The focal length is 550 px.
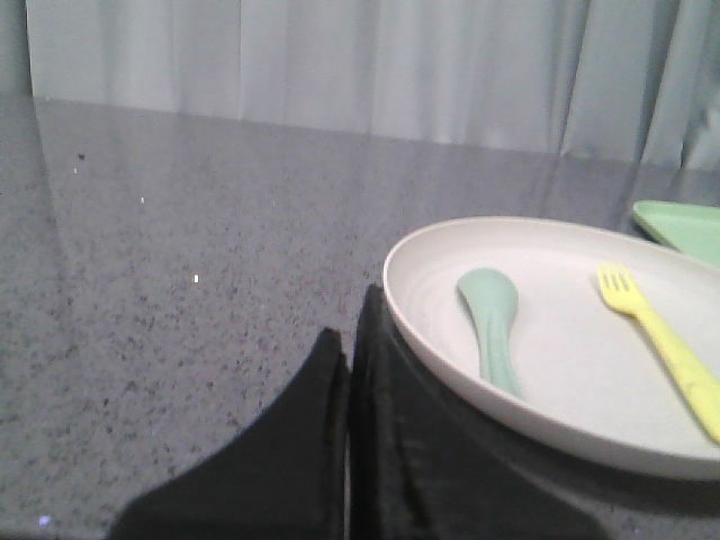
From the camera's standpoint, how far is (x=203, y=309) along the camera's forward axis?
309 millimetres

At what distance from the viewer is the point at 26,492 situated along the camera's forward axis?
0.621ft

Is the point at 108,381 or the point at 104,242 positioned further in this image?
the point at 104,242

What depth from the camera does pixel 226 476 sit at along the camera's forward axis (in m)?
0.06

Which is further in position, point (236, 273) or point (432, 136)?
point (432, 136)

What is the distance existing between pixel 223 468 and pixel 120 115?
758 mm

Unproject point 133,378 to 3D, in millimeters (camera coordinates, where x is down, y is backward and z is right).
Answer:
(60, -250, -102)

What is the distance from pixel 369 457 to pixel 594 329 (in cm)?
28.3

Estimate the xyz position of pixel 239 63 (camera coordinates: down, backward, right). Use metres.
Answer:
(-0.245, -0.748, -0.165)

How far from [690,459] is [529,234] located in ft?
0.74

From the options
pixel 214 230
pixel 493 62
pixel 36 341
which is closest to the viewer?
pixel 36 341

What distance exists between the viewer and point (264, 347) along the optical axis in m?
0.28

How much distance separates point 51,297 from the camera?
1.005 feet

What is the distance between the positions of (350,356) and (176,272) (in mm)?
134

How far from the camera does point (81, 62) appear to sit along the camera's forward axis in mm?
759

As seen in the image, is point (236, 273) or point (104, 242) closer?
point (236, 273)

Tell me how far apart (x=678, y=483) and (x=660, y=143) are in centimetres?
63.8

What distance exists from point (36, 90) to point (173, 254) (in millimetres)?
569

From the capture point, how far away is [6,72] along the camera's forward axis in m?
0.77

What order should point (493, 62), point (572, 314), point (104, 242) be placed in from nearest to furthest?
point (572, 314), point (104, 242), point (493, 62)

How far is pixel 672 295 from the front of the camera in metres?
0.36

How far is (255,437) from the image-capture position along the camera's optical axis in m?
0.07

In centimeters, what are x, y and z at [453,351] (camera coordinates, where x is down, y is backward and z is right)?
(5.6, -29.0, 4.9)
